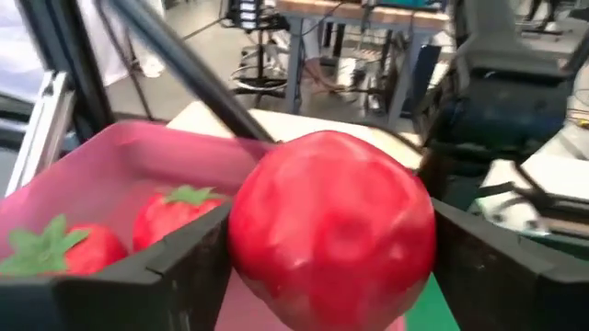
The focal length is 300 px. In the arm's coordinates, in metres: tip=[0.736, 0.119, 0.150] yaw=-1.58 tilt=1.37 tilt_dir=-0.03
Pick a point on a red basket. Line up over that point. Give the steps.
Red basket: pixel (111, 156)
Spot straight below the gripper: (323, 217)
Offset right in the picture ≈ -0.172 m
Offset up in the picture ≈ 0.154 m
Picture right, in the arm's axes = (cos(yaw), sin(yaw)) = (cos(-1.58), sin(-1.58)) = (-0.009, -1.000)
Picture up, in the arm's axes = (-sin(yaw), cos(yaw)) = (1.000, -0.009)
Move = offset right × picture right + offset up × picture up = -0.172 × (-0.009, -1.000) + 0.154 × (1.000, -0.009) = (0.156, 0.171) m
Goal = tip + move = (0.736, 0.119) + (0.156, 0.171) = (0.892, 0.290) m
Length of the move = √(0.156² + 0.171²) = 0.231 m
Already lined up (within 0.02 m)? 0.231 ≥ 0.02, so no
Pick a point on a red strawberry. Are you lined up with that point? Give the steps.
Red strawberry: pixel (331, 231)
Spot straight below the gripper: (323, 217)
Offset right in the picture ≈ -0.003 m
Offset up in the picture ≈ -0.029 m
Picture right, in the arm's axes = (cos(yaw), sin(yaw)) = (cos(-1.58), sin(-1.58)) = (-0.009, -1.000)
Picture up, in the arm's axes = (-sin(yaw), cos(yaw)) = (1.000, -0.009)
Move = offset right × picture right + offset up × picture up = -0.003 × (-0.009, -1.000) + (-0.029) × (1.000, -0.009) = (-0.029, 0.003) m
Goal = tip + move = (0.736, 0.119) + (-0.029, 0.003) = (0.707, 0.122) m
Length of the move = √((-0.029)² + 0.003²) = 0.029 m
Lined up (within 0.02 m)? 0.029 ≥ 0.02, so no
